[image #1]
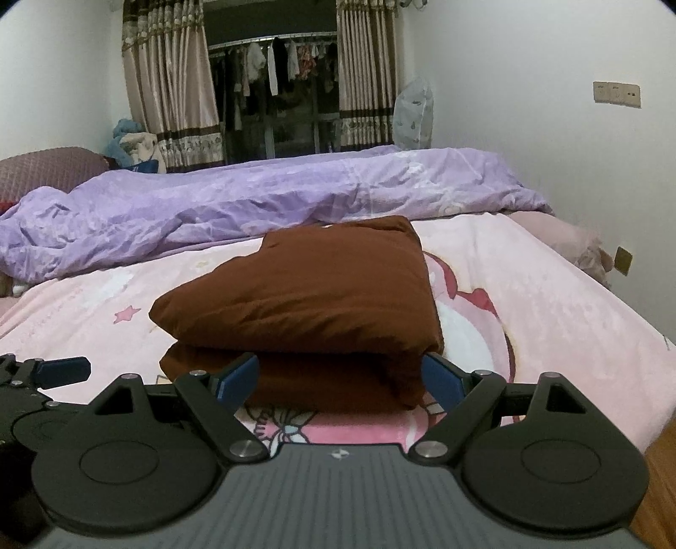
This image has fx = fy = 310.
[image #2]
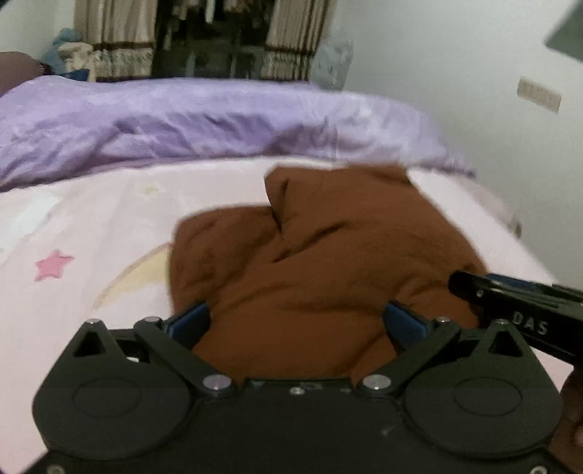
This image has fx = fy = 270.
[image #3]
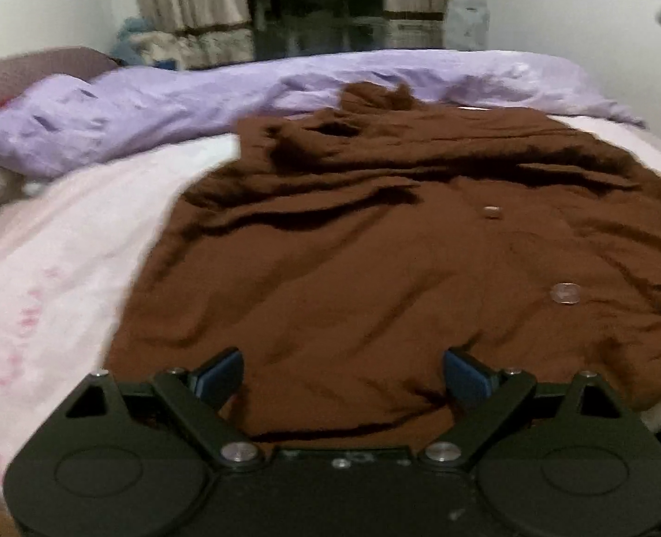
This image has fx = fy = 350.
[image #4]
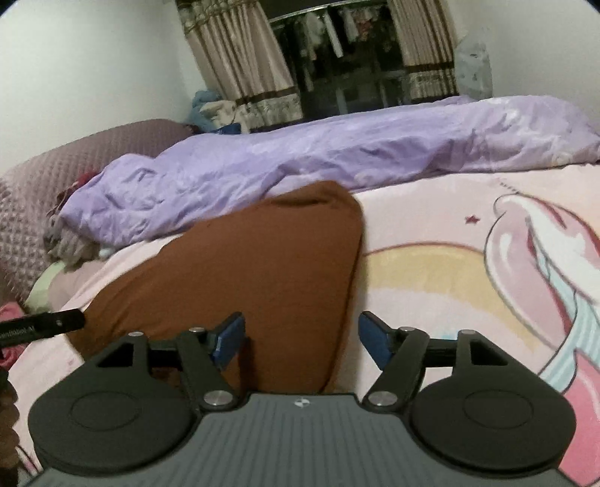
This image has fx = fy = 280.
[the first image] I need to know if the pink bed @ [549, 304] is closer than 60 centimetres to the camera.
Yes.

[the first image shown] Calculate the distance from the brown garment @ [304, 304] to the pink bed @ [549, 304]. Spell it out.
Thirty-five centimetres.

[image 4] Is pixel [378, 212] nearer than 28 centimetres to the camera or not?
No.

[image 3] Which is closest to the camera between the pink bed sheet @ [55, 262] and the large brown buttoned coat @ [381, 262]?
The large brown buttoned coat.

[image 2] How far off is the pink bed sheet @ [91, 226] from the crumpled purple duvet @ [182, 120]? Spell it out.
Twenty-nine centimetres.

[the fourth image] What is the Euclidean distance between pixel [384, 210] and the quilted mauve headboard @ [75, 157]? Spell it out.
One hundred fifty centimetres.

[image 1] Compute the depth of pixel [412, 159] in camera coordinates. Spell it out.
Ninety-two centimetres.

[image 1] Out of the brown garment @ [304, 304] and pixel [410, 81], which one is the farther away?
Pixel [410, 81].

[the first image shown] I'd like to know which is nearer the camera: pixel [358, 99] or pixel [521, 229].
Pixel [521, 229].

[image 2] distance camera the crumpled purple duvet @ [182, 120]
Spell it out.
Forty-seven centimetres.

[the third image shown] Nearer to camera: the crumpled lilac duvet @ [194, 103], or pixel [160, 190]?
Pixel [160, 190].

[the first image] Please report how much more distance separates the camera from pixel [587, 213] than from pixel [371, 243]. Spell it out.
Sixty-eight centimetres.

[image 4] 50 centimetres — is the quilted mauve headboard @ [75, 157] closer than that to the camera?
No.

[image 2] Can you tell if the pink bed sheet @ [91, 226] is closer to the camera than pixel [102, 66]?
Yes.

